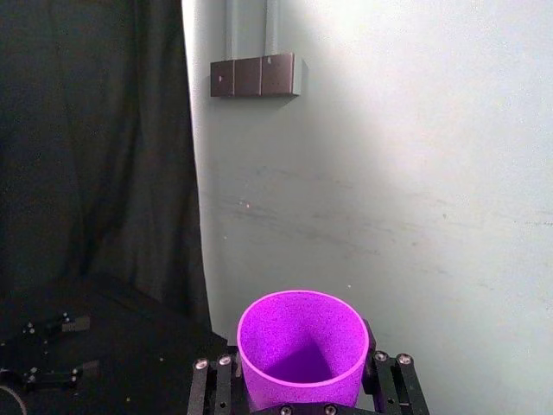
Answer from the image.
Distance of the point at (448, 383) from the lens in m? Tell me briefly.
About 0.700 m.
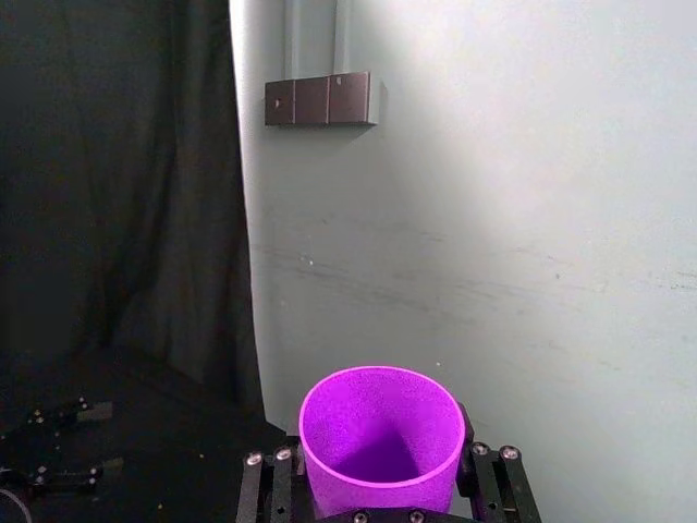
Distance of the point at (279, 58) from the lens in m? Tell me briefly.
About 0.919 m.
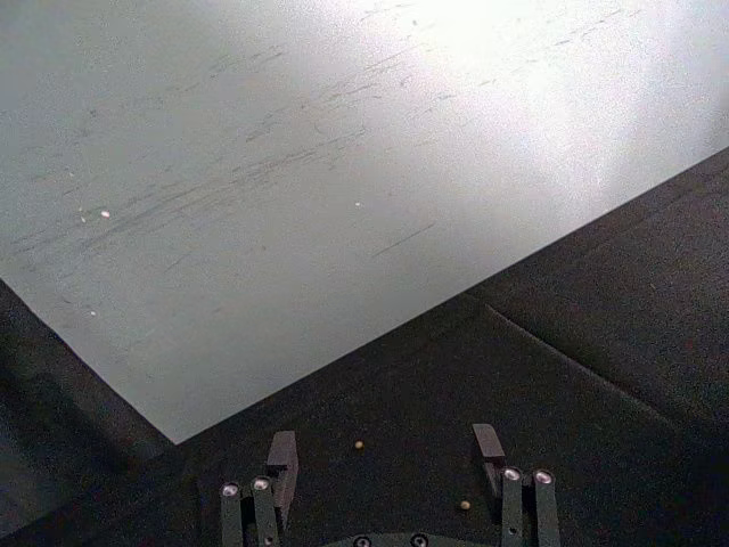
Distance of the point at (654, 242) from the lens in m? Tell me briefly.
About 0.391 m.
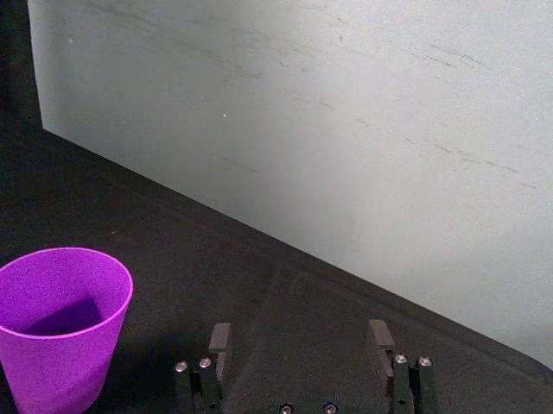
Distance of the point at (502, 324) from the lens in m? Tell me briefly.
About 0.680 m.
